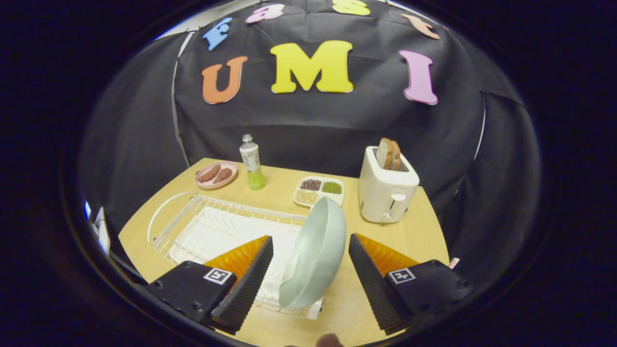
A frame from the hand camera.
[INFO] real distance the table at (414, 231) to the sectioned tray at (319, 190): 14.3 in
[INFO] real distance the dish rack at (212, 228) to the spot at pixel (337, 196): 16.6 in
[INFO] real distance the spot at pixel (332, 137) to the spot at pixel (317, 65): 15.4 in
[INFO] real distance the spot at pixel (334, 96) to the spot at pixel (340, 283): 28.3 in
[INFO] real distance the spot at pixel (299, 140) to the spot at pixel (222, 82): 22.9 in
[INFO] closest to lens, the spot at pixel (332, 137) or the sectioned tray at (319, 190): the sectioned tray at (319, 190)
